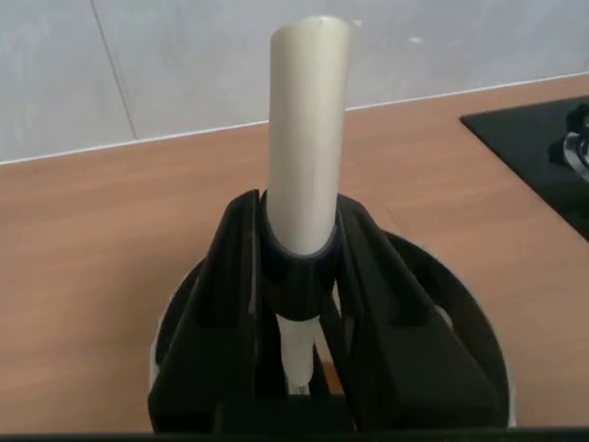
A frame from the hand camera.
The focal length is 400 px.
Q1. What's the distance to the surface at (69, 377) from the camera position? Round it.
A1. 32 cm.

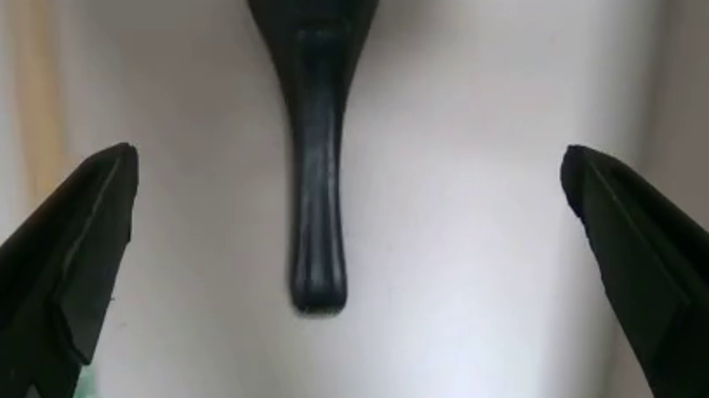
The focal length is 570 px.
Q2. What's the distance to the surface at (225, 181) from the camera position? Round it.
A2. 23 cm.

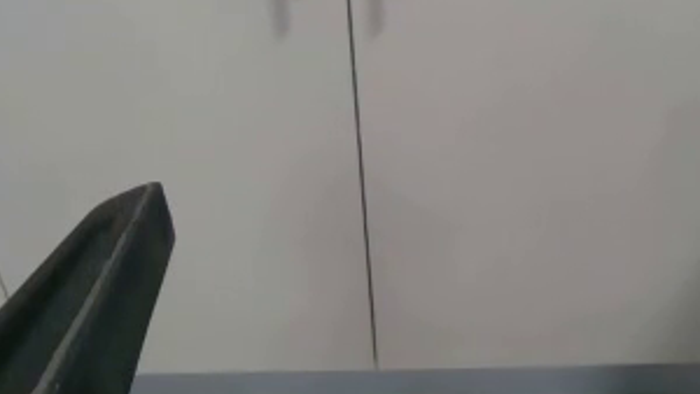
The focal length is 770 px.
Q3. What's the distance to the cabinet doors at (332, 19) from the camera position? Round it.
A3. 66 cm.

